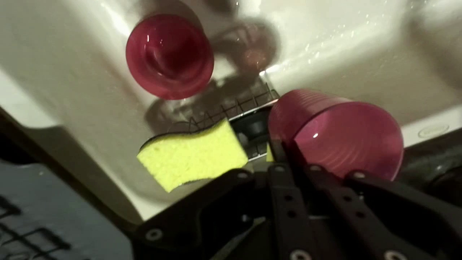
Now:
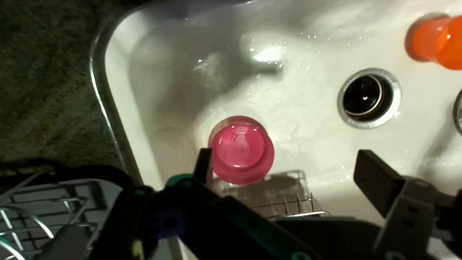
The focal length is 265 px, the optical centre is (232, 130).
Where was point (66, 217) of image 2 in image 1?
out of view
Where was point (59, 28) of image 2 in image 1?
out of view
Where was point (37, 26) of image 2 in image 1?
out of view
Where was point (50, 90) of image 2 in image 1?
out of view
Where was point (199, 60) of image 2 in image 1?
out of view
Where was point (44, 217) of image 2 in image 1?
out of view
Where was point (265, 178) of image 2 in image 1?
[218, 84]
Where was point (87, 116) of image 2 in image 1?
out of view
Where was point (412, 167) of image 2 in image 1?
[394, 19]
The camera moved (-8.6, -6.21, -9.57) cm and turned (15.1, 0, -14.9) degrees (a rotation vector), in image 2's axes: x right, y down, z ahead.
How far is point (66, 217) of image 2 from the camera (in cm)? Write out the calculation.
In image 1: out of view, so can't triangulate
Depth by eye ≈ 30.6 cm
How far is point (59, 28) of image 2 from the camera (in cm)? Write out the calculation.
In image 1: out of view, so can't triangulate
Depth by eye ≈ 26.9 cm
